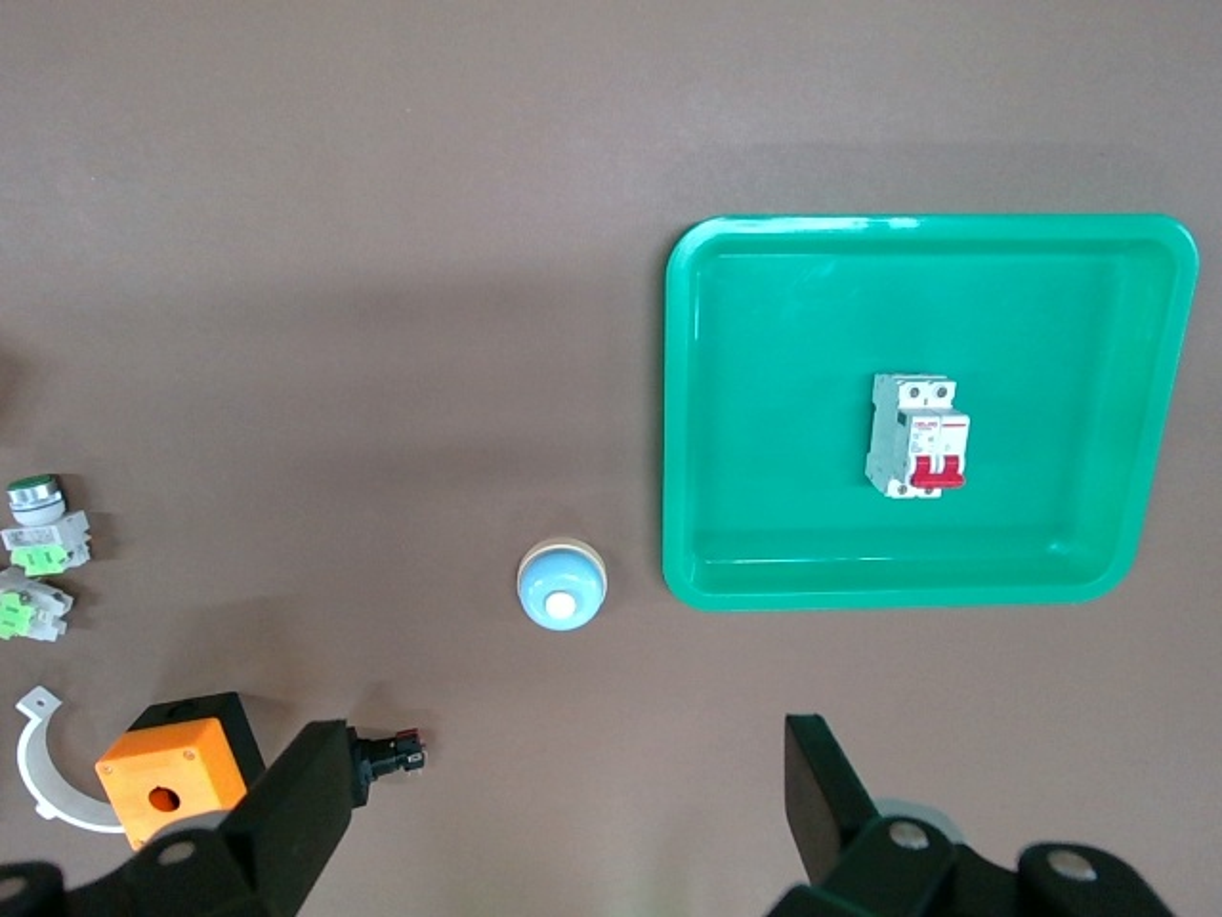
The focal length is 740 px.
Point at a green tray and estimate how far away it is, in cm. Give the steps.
Location: (688, 383)
Opposite edges: (663, 413), (1167, 413)
Span in the image = 1167 - 663 = 504 px
Actual span ≈ 33.2 cm
Distance = focal length * actual span / span in the image = 740 * 33.2 / 504 = 48.7 cm
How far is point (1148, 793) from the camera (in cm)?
61.2
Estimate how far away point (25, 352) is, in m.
0.477
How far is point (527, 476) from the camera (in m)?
0.513
